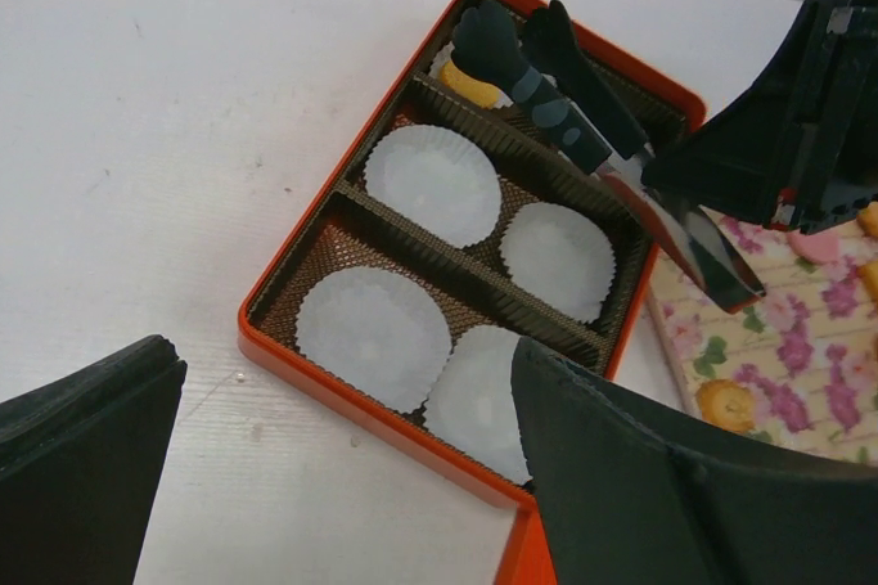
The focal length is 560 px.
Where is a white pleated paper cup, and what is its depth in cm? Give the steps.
Location: (372, 333)
Edge pixels: (310, 290), (441, 369)
Size in the image = √((441 - 310)² + (369 - 290)²) = 153 px
Actual size ≈ 9.2 cm
Distance from the camera = focal length · actual size / size in the image = 560 · 9.2 / 153 = 33.7 cm
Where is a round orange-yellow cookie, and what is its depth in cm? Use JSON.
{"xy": [724, 399], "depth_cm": 38.1}
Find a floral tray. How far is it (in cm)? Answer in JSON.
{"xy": [788, 350], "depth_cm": 41.1}
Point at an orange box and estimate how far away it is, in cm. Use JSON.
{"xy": [349, 230], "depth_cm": 35.7}
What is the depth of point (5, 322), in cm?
31.2
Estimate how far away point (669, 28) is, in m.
0.507
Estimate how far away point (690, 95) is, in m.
0.401
